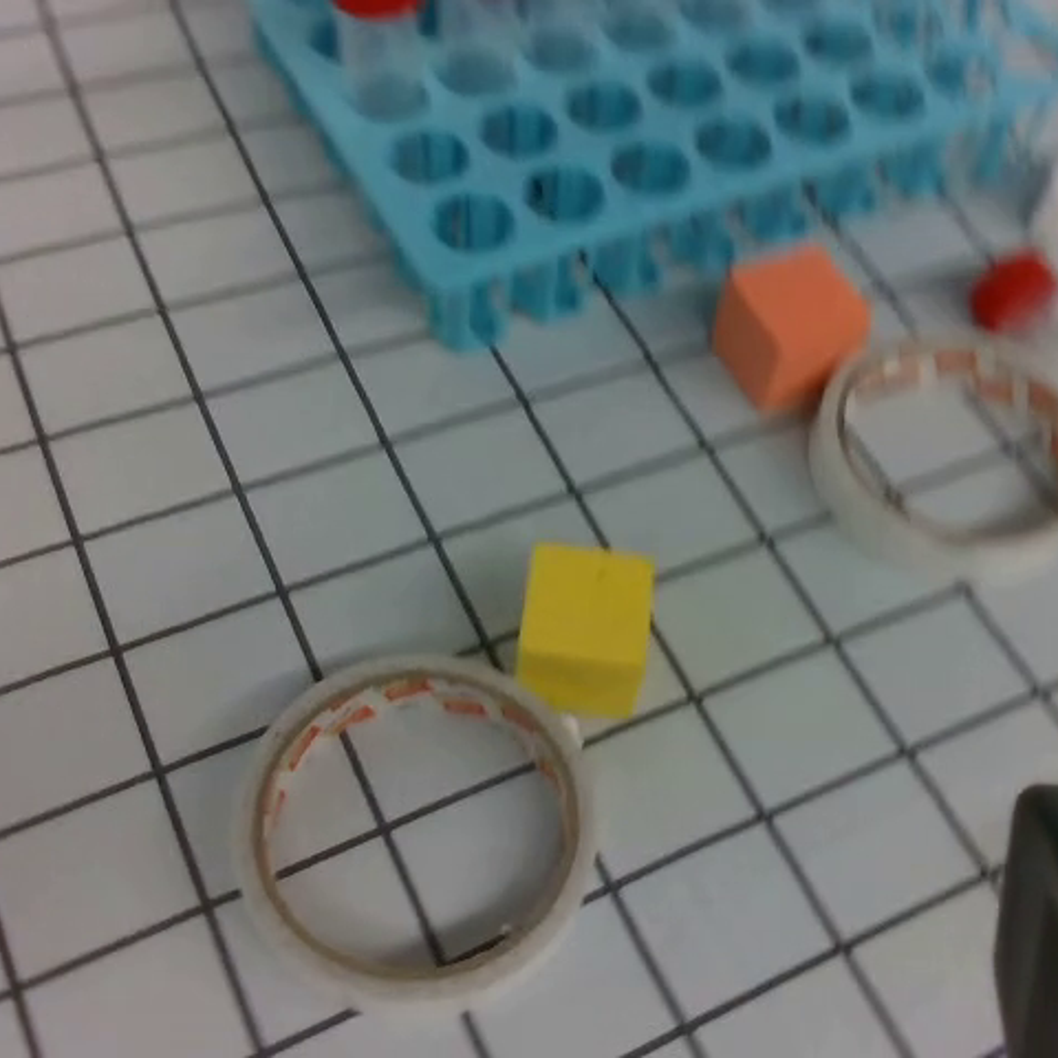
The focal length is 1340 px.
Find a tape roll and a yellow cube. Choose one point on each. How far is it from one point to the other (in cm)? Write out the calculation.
Tape roll: pixel (472, 693), depth ~ 36.2 cm
Yellow cube: pixel (585, 629), depth ~ 35.2 cm
Gap across the image ~ 3.5 cm
Depth gap = 36.2 - 35.2 = 1.0 cm
Distance = sqrt(gap across the image**2 + depth gap**2) = sqrt(3.5**2 + 1.0**2) = 3.6 cm
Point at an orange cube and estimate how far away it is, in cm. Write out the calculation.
Position in the image: (792, 314)
Edges: (730, 369), (842, 276)
Size in the image = sqrt((842 - 730)**2 + (369 - 276)**2) = 146 px
Actual size ~ 4.7 cm
Depth = focal length * actual size / size in the image = 1340 * 4.7 / 146 = 43.1 cm
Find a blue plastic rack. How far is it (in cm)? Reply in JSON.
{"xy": [624, 144], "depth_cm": 44.6}
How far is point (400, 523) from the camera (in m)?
0.407
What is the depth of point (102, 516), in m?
0.397
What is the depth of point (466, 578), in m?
0.398
